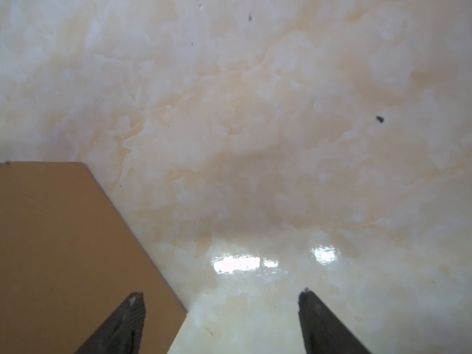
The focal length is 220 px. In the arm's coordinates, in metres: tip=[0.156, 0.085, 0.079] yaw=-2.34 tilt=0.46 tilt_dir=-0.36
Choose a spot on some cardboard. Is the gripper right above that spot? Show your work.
Cardboard: at (12, 255)
Going straight down, the gripper lands at: (239, 247)
Offset right in the picture ≈ -0.102 m
Offset up in the picture ≈ 0.015 m, after correcting for the viewing angle (in raw pixels, the point is below the landing spot)
Picture right, in the arm's axes = (cos(yaw), sin(yaw)) = (cos(-2.34), sin(-2.34)) = (-0.696, -0.718)
Picture up, in the arm's axes = (-sin(yaw), cos(yaw)) = (0.718, -0.696)
Move = offset right × picture right + offset up × picture up = -0.102 × (-0.696, -0.718) + 0.015 × (0.718, -0.696) = (0.082, 0.063) m
Target = tip + move = (0.156, 0.085) + (0.082, 0.063) = (0.238, 0.148) m
Length of the move = √(0.082² + 0.063²) = 0.103 m
Lined up (within 0.02 m)? 0.103 ≥ 0.02, so no
